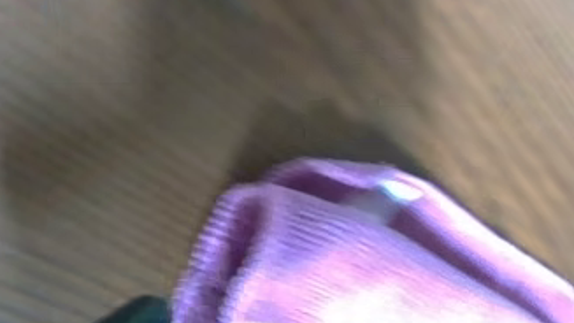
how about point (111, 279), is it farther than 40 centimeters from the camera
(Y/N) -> N
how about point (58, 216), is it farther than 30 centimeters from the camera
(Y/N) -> N
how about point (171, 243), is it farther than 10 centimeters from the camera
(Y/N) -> Y
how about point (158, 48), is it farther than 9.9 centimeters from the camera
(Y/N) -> Y
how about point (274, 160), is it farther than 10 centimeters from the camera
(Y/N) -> Y
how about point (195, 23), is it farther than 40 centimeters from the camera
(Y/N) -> N
